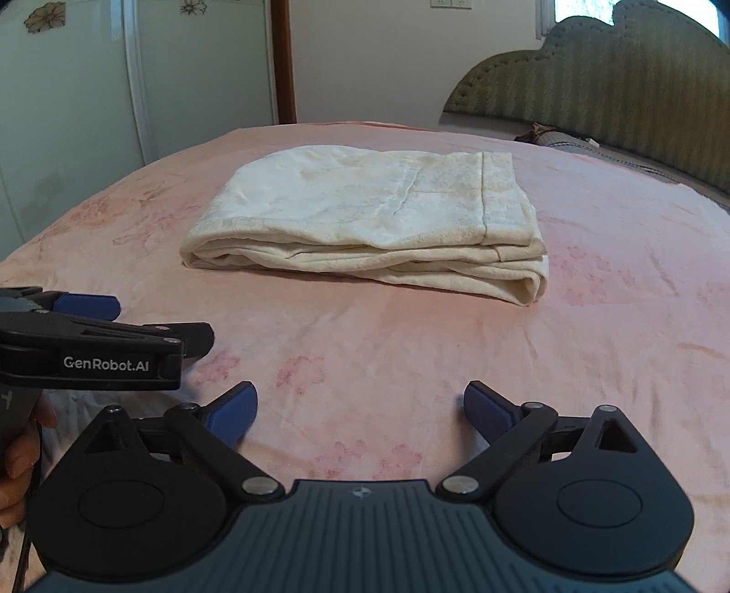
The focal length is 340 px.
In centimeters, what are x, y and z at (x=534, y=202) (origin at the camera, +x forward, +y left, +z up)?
(35.1, -19.9, 12.2)

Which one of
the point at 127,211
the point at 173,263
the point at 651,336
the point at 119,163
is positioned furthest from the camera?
the point at 119,163

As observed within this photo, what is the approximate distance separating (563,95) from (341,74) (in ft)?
3.13

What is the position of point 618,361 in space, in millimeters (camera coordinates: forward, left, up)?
(165, -156, -34)

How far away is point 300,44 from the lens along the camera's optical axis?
4.027ft

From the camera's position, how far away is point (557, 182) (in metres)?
0.42

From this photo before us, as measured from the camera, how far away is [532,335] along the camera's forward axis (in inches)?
7.47

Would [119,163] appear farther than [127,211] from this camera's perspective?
Yes

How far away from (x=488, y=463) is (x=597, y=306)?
8.00 inches

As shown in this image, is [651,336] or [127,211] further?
[127,211]

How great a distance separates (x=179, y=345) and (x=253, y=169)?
0.24 m

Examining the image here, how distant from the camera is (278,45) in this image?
3.983ft

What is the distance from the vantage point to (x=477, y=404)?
0.12m

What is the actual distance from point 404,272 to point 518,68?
4.344 ft

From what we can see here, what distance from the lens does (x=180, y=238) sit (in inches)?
11.54

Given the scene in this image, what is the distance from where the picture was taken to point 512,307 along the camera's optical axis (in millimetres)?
209

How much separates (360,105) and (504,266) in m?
1.45

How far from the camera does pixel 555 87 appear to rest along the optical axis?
976 mm

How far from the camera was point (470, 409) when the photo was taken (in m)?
0.13

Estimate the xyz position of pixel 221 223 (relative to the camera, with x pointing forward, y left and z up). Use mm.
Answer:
(229, 104, 61)

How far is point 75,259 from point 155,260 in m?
0.12

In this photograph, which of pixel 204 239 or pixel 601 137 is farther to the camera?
pixel 601 137

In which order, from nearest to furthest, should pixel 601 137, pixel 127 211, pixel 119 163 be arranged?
pixel 127 211 → pixel 119 163 → pixel 601 137
